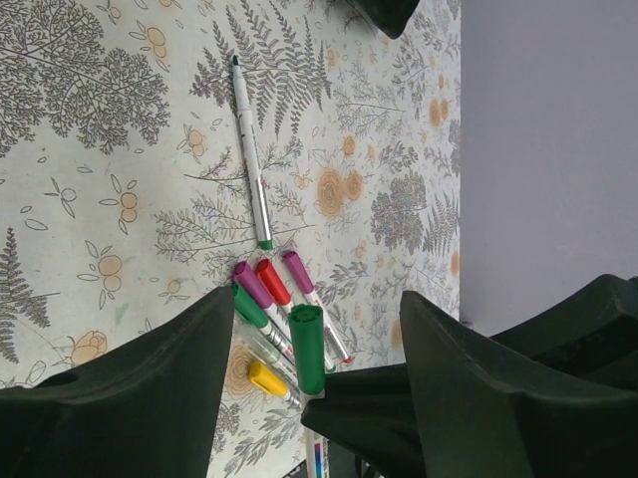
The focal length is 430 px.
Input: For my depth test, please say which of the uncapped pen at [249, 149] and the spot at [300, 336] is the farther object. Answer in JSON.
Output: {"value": "uncapped pen at [249, 149]"}
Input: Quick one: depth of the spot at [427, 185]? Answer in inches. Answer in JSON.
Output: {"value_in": 23}
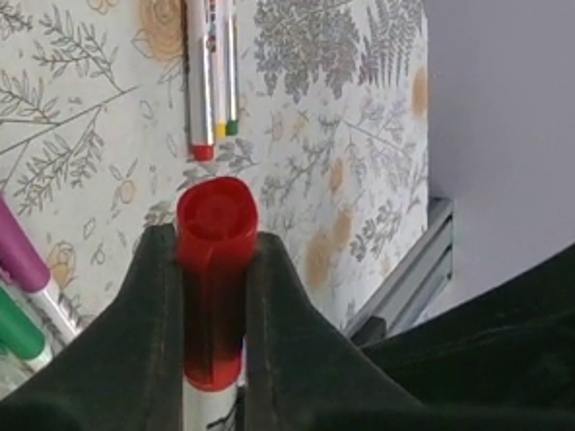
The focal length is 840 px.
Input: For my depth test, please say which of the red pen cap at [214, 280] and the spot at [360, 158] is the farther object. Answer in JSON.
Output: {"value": "spot at [360, 158]"}
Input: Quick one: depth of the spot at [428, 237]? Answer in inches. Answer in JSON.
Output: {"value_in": 29}
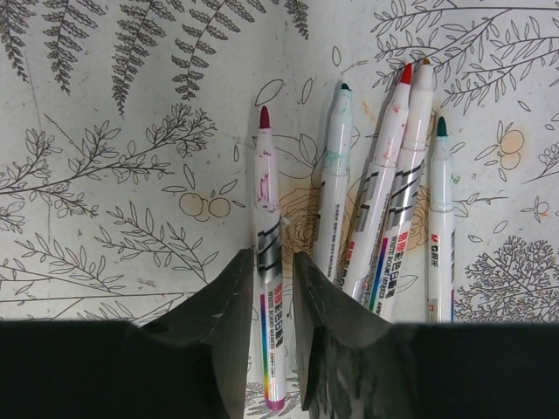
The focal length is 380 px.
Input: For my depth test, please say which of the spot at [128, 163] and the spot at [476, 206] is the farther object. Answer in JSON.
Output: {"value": "spot at [476, 206]"}
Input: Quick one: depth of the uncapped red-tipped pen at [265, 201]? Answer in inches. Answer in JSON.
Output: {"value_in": 6}
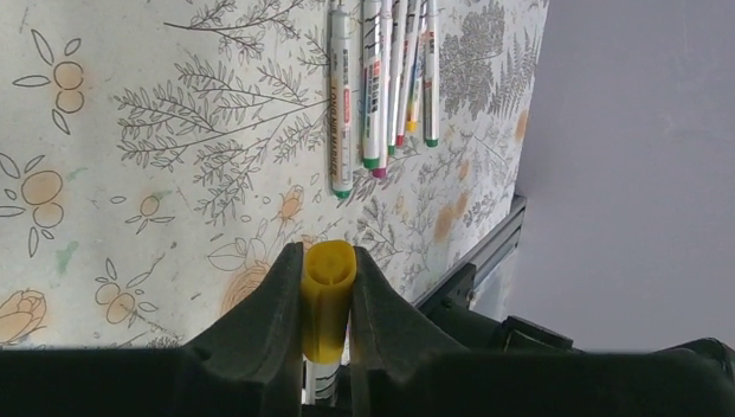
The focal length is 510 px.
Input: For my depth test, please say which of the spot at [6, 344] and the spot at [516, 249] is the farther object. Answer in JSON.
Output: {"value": "spot at [516, 249]"}
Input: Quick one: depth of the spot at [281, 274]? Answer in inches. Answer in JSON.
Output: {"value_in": 5}
